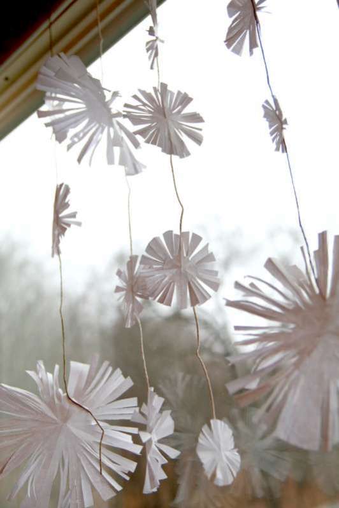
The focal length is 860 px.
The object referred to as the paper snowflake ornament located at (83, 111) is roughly 12.5 centimeters long.
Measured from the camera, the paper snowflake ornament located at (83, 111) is 75.5 centimeters away.
